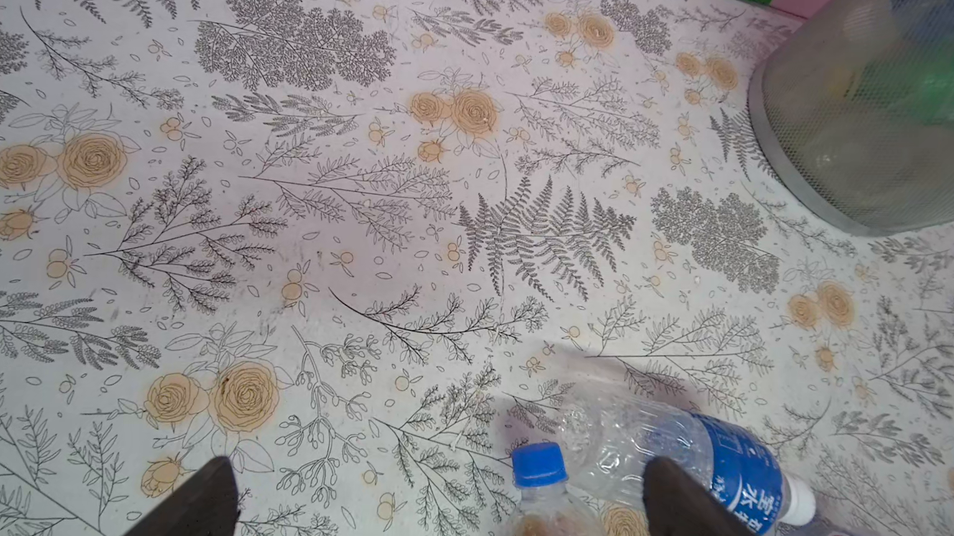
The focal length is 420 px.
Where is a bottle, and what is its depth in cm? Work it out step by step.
Position in the image: (616, 428)
Endpoints: (561, 426), (814, 508)
Size in the image = √((814 - 561)² + (508 - 426)²) = 266 px
Physical size ≈ 16.6 cm
Distance = focal length × physical size / size in the image = 420 × 16.6 / 266 = 26.2 cm
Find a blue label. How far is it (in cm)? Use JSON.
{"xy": [744, 485], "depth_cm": 24.0}
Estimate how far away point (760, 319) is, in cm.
34.9
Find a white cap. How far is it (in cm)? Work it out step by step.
Position in the image: (798, 506)
Endpoints: (796, 525), (801, 479)
Size in the image = √((801 - 796)² + (525 - 479)²) = 46 px
Physical size ≈ 2.9 cm
Distance = focal length × physical size / size in the image = 420 × 2.9 / 46 = 26.5 cm
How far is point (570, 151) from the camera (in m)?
0.365
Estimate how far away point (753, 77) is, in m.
0.441
